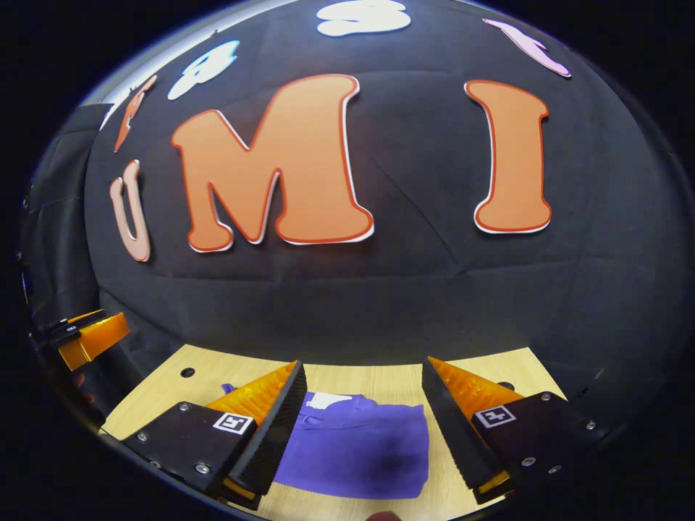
the point at <190, 289> vs the point at <514, 260> depth delta: 12.1 centimeters
the point at <529, 307> vs the point at <187, 360> farther: the point at <187, 360>
deeper of the point at <398, 401> and the point at <322, 145>: the point at <398, 401>
sensor-to-point at <409, 390> distance: 43.6 centimeters
the point at <398, 401> to the point at <190, 289> dist: 54.8 centimeters
